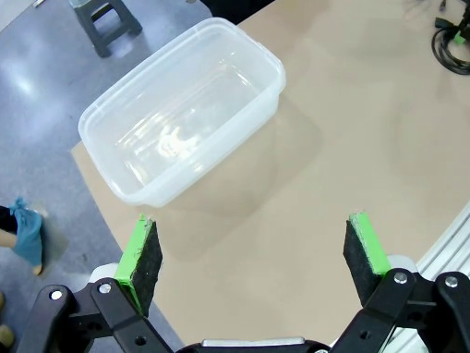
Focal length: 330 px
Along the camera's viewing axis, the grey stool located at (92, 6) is 167.9 centimetres out.
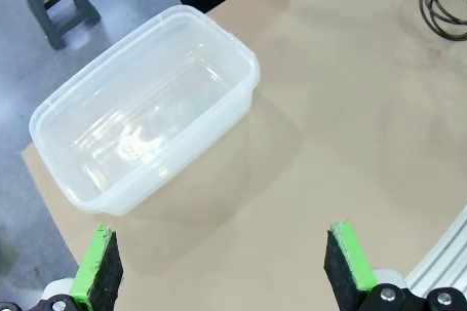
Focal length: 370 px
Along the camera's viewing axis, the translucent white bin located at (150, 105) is 64.0 centimetres out.
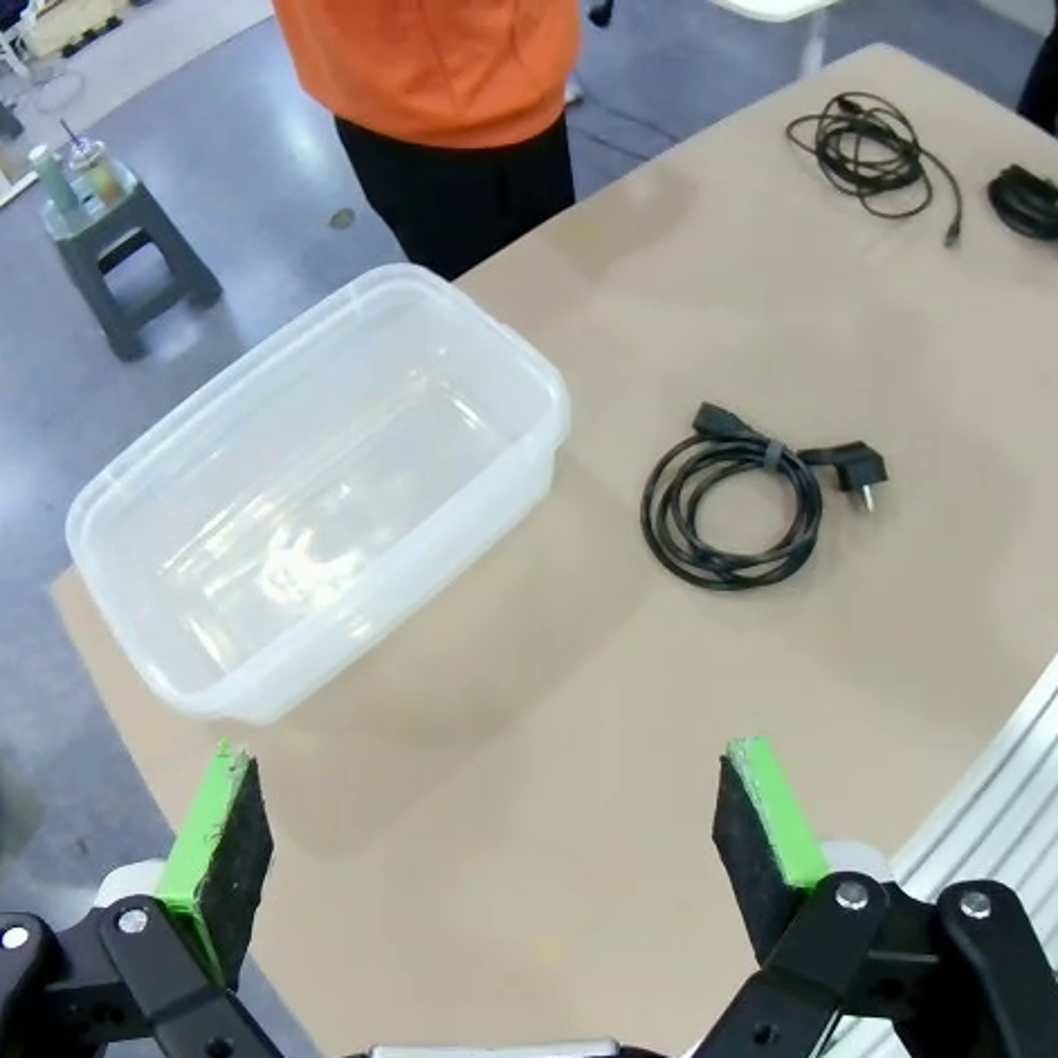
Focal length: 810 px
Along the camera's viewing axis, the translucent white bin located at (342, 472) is 64.2 centimetres out.
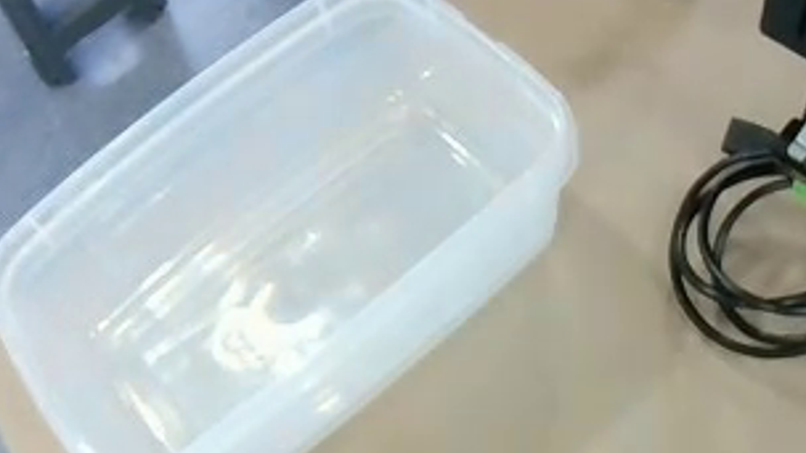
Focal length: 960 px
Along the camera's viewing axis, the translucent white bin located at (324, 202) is 64.6 centimetres out.
